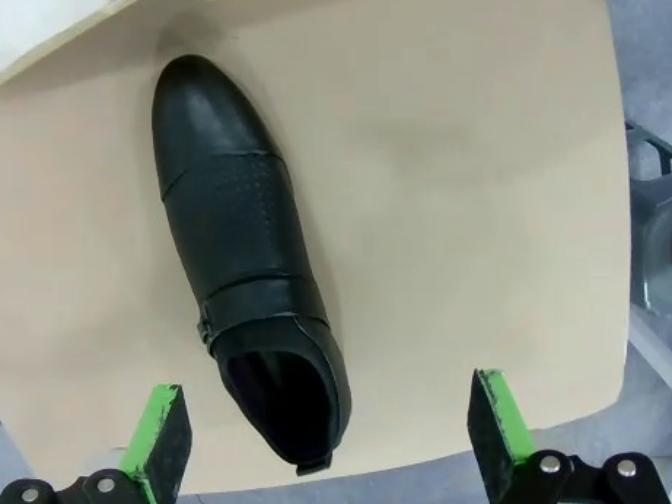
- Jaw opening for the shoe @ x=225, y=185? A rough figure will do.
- 7 cm
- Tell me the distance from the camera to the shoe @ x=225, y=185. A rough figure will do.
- 30 cm
